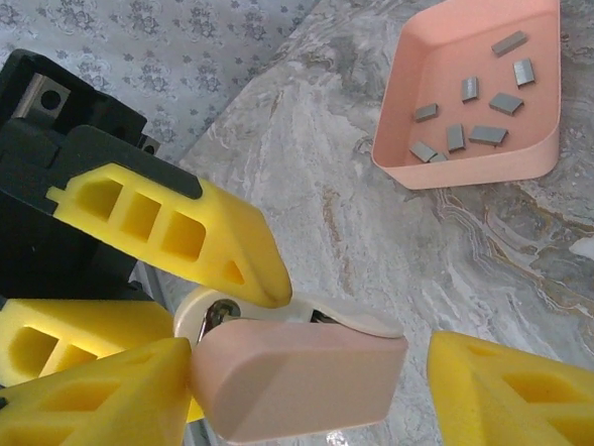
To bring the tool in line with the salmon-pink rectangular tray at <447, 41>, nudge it right.
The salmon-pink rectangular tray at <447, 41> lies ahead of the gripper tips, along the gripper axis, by 348 millimetres.
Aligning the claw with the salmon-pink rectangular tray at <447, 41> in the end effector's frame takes 140 millimetres right and 52 millimetres up.
